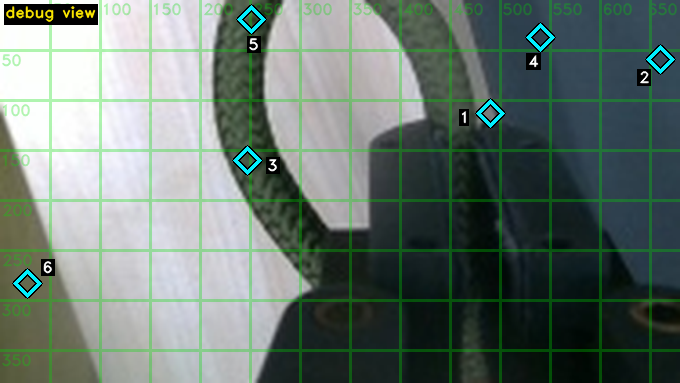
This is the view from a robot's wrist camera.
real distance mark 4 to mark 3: 116 mm
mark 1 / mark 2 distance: 45 mm
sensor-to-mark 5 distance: 100 mm
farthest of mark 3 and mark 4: mark 4
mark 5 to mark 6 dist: 211 mm
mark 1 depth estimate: 201 mm
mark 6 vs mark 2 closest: mark 2
